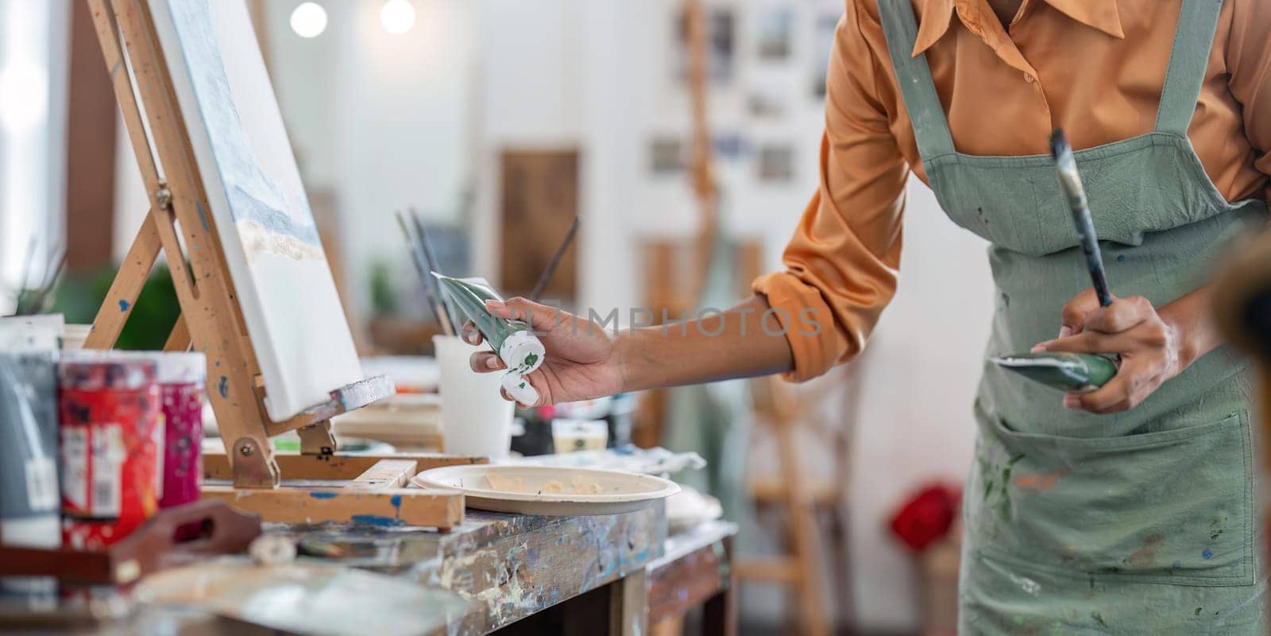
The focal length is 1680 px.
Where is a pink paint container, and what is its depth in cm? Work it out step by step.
Pixel: (181, 425)
Edge pixels: (182, 353), (182, 533)
Apparent span = 533 − 353 = 180 px
Physical span ≈ 13.0 cm
Distance from the camera = focal length × physical span ÷ apparent span = 1680 × 13.0 ÷ 180 = 121.3 cm
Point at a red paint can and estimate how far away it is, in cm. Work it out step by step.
Pixel: (108, 445)
Edge pixels: (101, 547), (111, 351)
Apparent span = √((111 − 101)² + (547 − 351)²) = 196 px
Physical span ≈ 13.5 cm
Distance from the camera = focal length × physical span ÷ apparent span = 1680 × 13.5 ÷ 196 = 115.7 cm
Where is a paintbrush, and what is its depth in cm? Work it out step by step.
Pixel: (1080, 213)
Edge pixels: (1055, 129), (1107, 305)
Apparent span = √((1107 − 1055)² + (305 − 129)²) = 184 px
Physical span ≈ 13.7 cm
Distance from the camera = focal length × physical span ÷ apparent span = 1680 × 13.7 ÷ 184 = 125.1 cm
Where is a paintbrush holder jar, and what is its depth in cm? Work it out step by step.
Pixel: (470, 404)
Edge pixels: (448, 336), (492, 461)
Apparent span = √((492 − 448)² + (461 − 336)²) = 133 px
Physical span ≈ 13.6 cm
Distance from the camera = focal length × physical span ÷ apparent span = 1680 × 13.6 ÷ 133 = 171.8 cm
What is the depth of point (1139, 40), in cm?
152.9
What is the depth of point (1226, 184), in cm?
154.6
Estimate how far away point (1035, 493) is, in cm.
163.6
